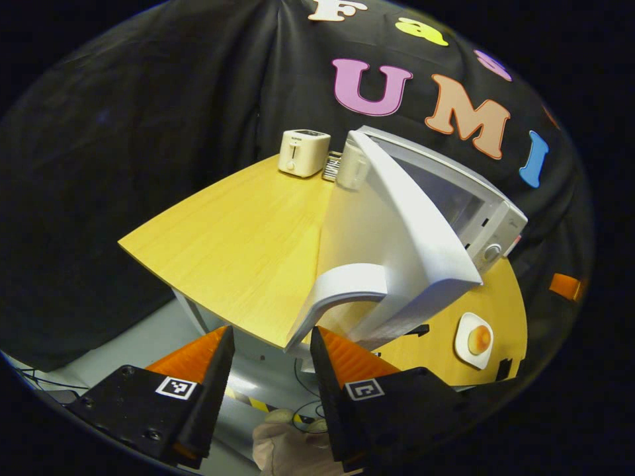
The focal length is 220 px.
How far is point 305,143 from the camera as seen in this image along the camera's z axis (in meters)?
0.583

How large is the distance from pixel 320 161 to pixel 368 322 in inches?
26.66

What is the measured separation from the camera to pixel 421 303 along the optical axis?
8.7 centimetres

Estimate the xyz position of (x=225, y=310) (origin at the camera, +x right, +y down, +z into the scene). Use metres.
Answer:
(-0.122, 0.114, 0.254)

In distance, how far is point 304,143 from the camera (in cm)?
58.3

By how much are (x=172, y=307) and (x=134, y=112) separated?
3.204ft

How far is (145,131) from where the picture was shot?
0.355m

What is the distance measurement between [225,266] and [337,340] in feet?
0.831

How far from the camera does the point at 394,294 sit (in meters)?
0.101

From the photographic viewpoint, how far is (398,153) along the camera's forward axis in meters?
0.310

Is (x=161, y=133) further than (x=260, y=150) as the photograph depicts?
No

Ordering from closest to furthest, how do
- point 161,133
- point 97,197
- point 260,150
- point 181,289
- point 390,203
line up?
point 390,203 → point 181,289 → point 97,197 → point 161,133 → point 260,150

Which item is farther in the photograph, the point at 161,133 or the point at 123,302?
the point at 123,302

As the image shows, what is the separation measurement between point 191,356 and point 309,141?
2.109 ft

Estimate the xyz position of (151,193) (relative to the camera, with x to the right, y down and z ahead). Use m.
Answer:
(-0.489, -0.161, 0.479)

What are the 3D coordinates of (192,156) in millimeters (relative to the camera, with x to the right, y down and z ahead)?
(-404, -322, 572)

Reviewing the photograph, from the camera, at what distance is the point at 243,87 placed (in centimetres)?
59.8

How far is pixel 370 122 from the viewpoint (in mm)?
693

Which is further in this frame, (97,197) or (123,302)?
(123,302)

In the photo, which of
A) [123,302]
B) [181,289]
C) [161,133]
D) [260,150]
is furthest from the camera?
[260,150]

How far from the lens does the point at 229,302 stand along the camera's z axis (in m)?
0.265

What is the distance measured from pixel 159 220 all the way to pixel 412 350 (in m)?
0.555

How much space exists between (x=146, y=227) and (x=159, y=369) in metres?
0.384
